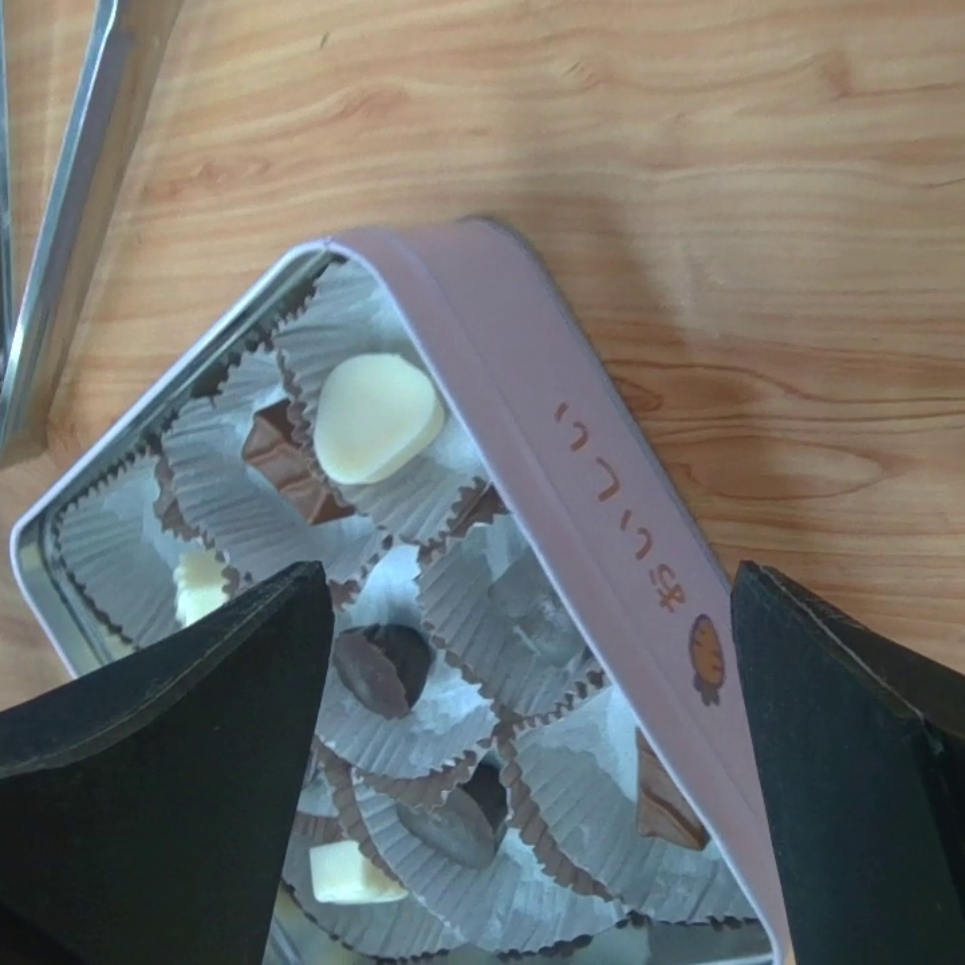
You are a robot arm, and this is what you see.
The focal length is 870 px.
Operator: How far in front of the tool tip does the white pleated paper cup at (349, 323) sit along the gripper's pointing direction, ignoring sideways offset?
Robot: 8 cm
Operator: Work out how far left or right the white pleated paper cup at (349, 323) is from the claw.
Robot: 4 cm left
